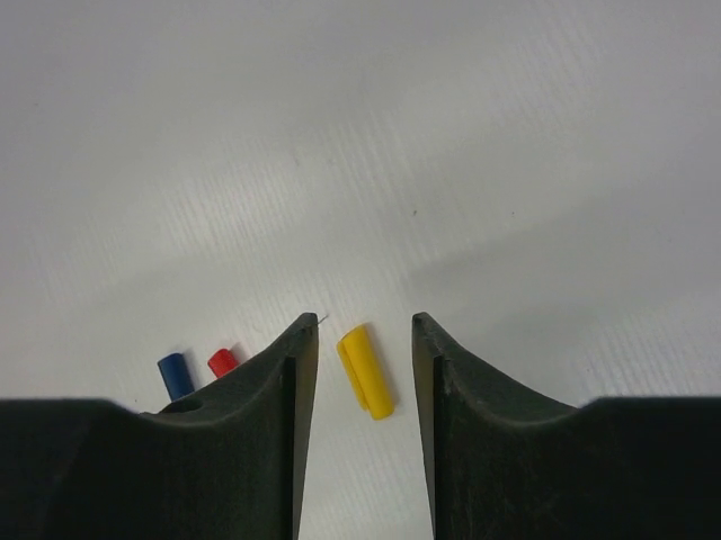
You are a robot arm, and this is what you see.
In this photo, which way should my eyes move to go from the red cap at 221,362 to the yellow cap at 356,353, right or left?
right
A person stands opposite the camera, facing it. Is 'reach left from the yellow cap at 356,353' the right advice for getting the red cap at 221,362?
no
